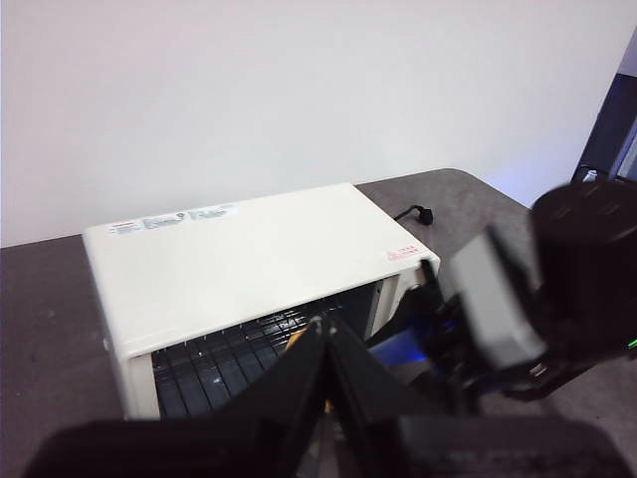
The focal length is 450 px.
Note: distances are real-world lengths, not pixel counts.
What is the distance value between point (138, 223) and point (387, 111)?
0.61m

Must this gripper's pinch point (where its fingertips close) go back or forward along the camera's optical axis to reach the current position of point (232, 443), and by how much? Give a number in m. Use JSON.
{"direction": "back", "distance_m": 0.070}

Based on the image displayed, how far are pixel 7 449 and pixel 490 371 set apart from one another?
0.53 meters

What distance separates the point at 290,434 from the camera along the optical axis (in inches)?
2.95

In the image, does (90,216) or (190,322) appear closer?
(190,322)

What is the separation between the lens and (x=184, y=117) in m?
0.77

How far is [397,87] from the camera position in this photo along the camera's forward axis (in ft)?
3.04

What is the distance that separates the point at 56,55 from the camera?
2.087ft

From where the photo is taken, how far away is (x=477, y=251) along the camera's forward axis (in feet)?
0.86

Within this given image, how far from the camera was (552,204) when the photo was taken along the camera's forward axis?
236mm

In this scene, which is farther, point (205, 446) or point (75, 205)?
point (75, 205)

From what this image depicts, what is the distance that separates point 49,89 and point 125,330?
45.8cm

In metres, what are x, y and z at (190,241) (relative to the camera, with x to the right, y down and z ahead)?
(-0.151, 0.002, 0.505)

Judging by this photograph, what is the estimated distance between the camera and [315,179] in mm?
963

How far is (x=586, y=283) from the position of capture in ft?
0.71

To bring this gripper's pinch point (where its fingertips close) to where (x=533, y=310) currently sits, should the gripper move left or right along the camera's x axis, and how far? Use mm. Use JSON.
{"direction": "right", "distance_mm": 109}

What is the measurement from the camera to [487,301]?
25.1cm

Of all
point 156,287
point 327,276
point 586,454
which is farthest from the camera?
point 327,276

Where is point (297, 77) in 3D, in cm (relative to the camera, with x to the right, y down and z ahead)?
(-5.2, -29.3, 81.5)

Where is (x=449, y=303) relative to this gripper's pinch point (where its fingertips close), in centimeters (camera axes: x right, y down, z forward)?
(7.8, 1.1, 16.5)

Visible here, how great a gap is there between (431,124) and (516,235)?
31.0cm

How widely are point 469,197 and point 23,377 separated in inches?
34.94

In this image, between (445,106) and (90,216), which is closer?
(90,216)

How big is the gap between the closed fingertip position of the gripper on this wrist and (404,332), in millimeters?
197

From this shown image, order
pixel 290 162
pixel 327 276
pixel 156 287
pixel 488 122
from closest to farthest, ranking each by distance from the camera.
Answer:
pixel 156 287
pixel 327 276
pixel 290 162
pixel 488 122

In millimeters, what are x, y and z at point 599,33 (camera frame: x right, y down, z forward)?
(689, -520, 1139)

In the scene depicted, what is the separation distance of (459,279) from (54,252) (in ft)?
2.37
